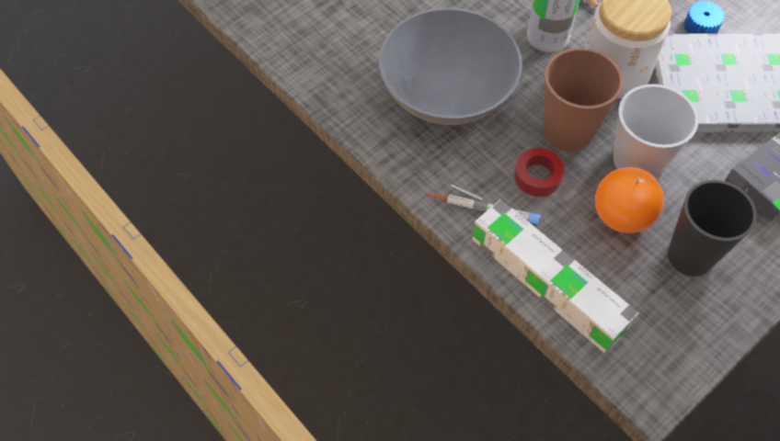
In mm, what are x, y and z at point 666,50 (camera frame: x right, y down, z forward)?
(338, -208, 1059)

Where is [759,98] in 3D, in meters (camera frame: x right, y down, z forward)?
(0.436, -0.144, 1.021)

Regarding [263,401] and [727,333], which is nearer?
[263,401]

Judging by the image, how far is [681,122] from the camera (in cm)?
95.3

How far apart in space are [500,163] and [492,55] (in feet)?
0.468

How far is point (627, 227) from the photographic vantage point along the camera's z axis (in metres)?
0.914

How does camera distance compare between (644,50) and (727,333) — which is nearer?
(727,333)

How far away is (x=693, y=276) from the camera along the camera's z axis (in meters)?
0.922

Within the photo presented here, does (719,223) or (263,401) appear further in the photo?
(719,223)

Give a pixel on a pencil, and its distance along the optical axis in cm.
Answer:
(482, 206), 95.7 cm

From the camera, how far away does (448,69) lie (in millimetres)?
1063

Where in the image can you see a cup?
[580,87]

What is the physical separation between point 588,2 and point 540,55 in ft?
0.352

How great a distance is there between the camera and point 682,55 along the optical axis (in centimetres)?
105.5

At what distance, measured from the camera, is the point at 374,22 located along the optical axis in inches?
43.58

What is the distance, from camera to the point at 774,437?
4.740 ft

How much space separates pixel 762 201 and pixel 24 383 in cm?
121.4

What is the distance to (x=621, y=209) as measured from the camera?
904 millimetres

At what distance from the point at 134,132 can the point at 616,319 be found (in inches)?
47.51
